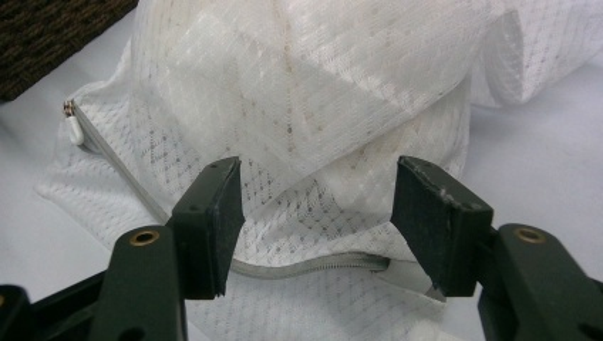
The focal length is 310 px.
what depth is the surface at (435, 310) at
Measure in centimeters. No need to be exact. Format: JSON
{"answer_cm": 14}

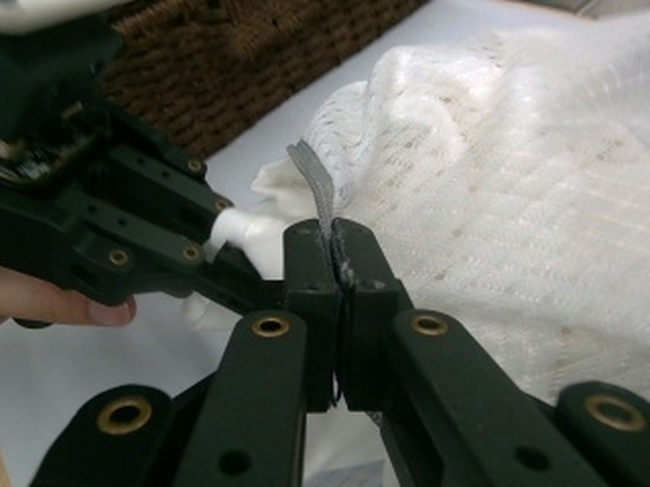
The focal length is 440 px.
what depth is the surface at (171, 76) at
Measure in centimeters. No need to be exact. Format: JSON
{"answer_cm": 28}

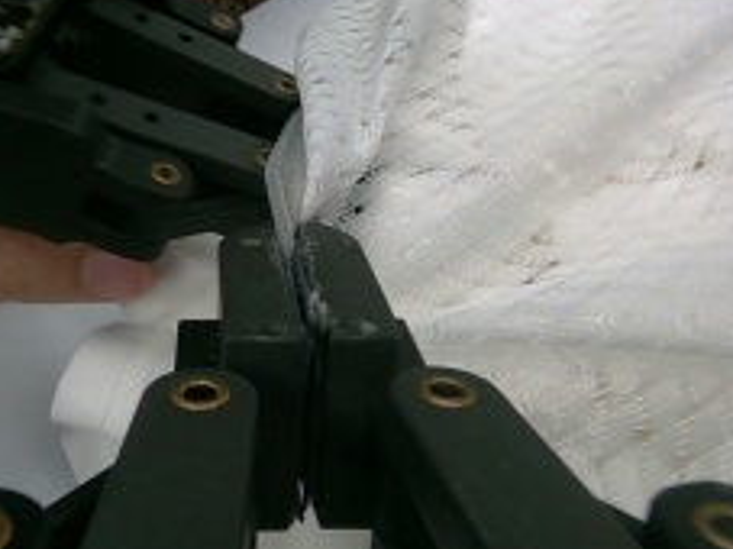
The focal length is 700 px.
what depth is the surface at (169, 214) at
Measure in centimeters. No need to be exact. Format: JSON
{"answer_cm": 13}

